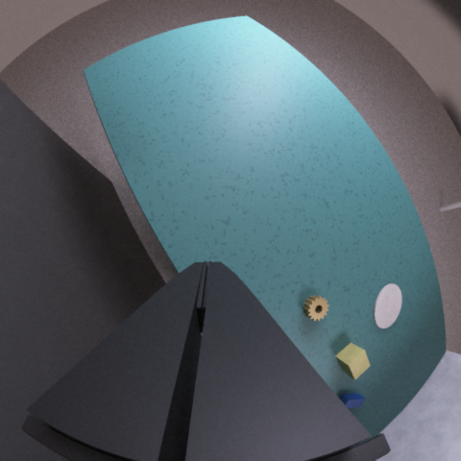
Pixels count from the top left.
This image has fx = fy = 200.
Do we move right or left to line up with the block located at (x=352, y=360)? right
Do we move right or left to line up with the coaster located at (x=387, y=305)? right
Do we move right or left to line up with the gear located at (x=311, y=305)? right
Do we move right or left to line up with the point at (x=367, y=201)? right
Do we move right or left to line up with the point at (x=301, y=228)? right
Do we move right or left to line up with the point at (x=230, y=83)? right
